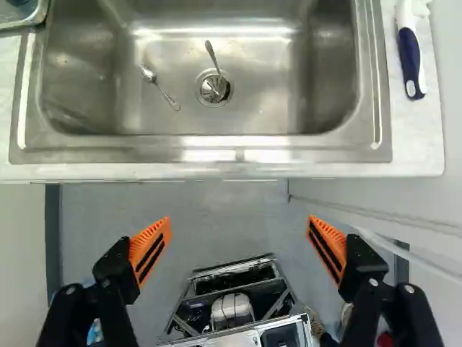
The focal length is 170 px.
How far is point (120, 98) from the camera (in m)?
0.366
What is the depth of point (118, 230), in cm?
110.1
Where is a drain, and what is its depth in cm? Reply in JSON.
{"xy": [214, 88], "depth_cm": 37.2}
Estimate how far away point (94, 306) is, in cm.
10.2
